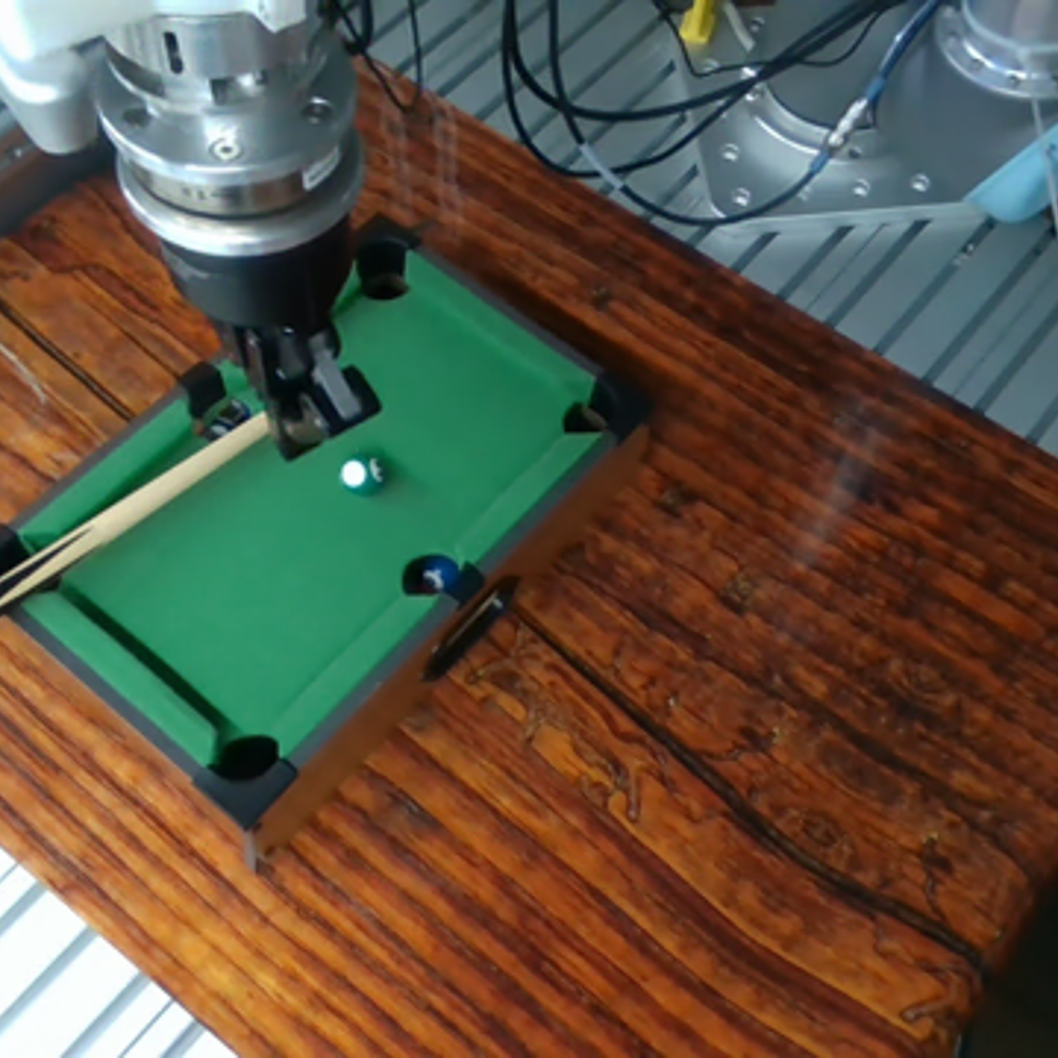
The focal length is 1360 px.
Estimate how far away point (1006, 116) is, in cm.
84.5
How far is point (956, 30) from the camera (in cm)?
84.2
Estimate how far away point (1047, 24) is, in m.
0.79
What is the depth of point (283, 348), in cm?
55.1
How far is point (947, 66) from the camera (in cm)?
85.2
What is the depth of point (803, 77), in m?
0.97
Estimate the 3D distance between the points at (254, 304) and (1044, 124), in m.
0.56
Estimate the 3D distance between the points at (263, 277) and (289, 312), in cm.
2.3
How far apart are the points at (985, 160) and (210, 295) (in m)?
0.56
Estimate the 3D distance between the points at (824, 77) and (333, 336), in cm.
54.5
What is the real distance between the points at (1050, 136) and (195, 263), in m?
0.57
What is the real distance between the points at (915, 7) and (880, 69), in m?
0.04
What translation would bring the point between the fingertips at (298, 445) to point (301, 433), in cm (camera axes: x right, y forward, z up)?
1.4, -6.5, 0.1
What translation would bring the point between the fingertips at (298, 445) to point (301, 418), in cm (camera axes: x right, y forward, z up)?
1.6, -7.8, 0.6
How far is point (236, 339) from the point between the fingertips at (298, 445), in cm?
8.4
